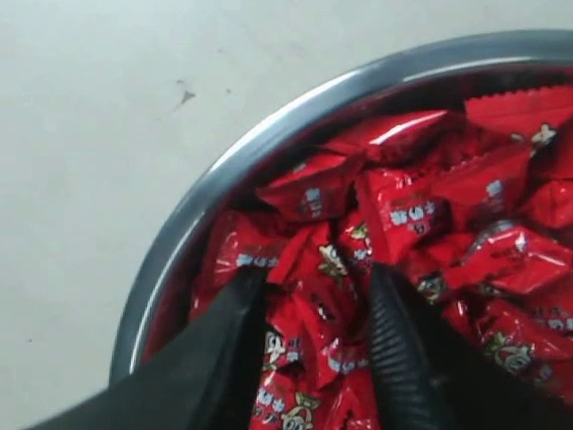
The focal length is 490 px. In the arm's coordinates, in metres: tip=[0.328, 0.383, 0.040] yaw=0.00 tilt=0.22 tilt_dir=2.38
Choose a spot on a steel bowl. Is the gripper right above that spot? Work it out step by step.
Steel bowl: pixel (202, 189)
Going straight down, the gripper lands at: (332, 252)
Offset right in the picture ≈ -0.035 m
Offset up in the picture ≈ 0.021 m
Picture right, in the arm's axes = (cos(yaw), sin(yaw)) = (cos(0.00), sin(0.00)) = (1.000, 0.000)
Picture up, in the arm's axes = (-sin(yaw), cos(yaw)) = (0.000, 1.000)
Move = offset right × picture right + offset up × picture up = -0.035 × (1.000, 0.000) + 0.021 × (0.000, 1.000) = (-0.035, 0.021) m
New position = tip + move = (0.328, 0.383) + (-0.035, 0.021) = (0.293, 0.404) m
Length of the move = √((-0.035)² + 0.021²) = 0.041 m
Lined up (within 0.02 m)? 0.041 ≥ 0.02, so no
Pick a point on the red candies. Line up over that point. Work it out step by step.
Red candies: pixel (483, 250)
Going straight down, the gripper lands at: (332, 252)
Offset right in the picture ≈ 0.043 m
Offset up in the picture ≈ 0.004 m
Picture right, in the arm's axes = (cos(yaw), sin(yaw)) = (cos(0.00), sin(0.00)) = (1.000, 0.000)
Picture up, in the arm's axes = (-sin(yaw), cos(yaw)) = (0.000, 1.000)
Move = offset right × picture right + offset up × picture up = 0.043 × (1.000, 0.000) + 0.004 × (0.000, 1.000) = (0.043, 0.004) m
New position = tip + move = (0.328, 0.383) + (0.043, 0.004) = (0.371, 0.387) m
Length of the move = √(0.043² + 0.004²) = 0.043 m
Lined up before the move (within 0.02 m)? 0.043 ≥ 0.02, so no
